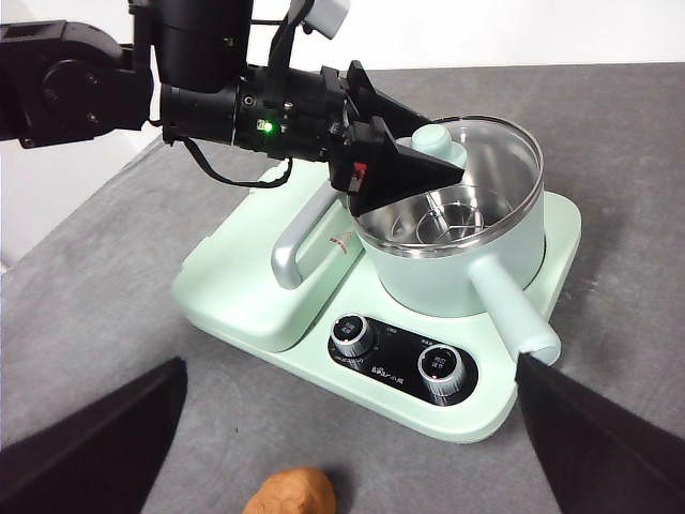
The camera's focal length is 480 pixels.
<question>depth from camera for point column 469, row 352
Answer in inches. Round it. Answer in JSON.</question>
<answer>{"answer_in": 15}</answer>
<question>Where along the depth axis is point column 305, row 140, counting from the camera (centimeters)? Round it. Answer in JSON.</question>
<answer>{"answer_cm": 31}</answer>
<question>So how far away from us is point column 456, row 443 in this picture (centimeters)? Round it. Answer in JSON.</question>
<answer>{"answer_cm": 39}</answer>
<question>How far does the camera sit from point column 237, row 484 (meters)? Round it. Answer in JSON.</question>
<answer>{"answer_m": 0.43}</answer>
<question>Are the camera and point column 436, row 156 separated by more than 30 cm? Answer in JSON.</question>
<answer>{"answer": true}</answer>
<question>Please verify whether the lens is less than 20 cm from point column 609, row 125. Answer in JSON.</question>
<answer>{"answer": false}</answer>
